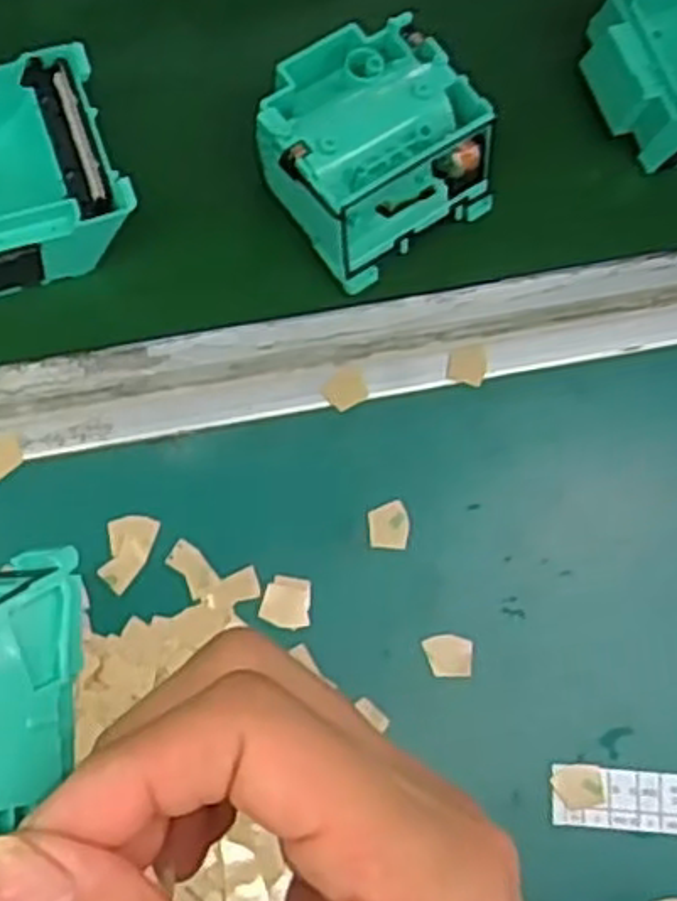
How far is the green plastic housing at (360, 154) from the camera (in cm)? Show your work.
Endpoints: (348, 24), (471, 221)
True size ≈ 8.8 cm
Size in the image = √((471 − 348)² + (221 − 24)²) = 232 px
Focal length ≈ 1030 px
Distance from the camera = focal length × true size ÷ size in the image = 1030 × 8.8 ÷ 232 = 39.1 cm
